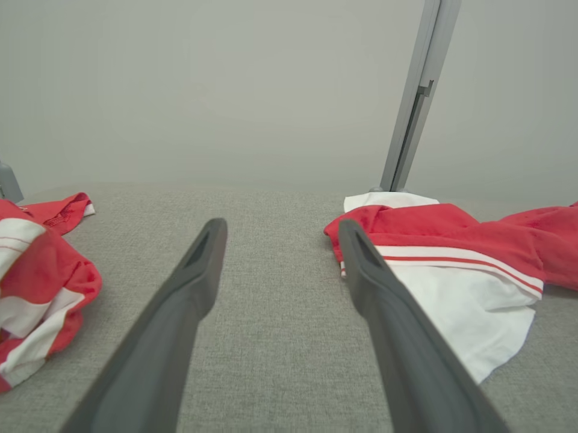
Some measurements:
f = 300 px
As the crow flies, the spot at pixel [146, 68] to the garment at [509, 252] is 70.5 centimeters.
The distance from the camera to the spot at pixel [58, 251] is 21.5 centimeters.
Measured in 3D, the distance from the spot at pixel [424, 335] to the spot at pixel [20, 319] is 22.2 centimeters.
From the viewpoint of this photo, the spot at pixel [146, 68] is 61.2 centimeters away.
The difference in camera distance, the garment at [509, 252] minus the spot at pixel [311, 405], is 6.4 centimeters.
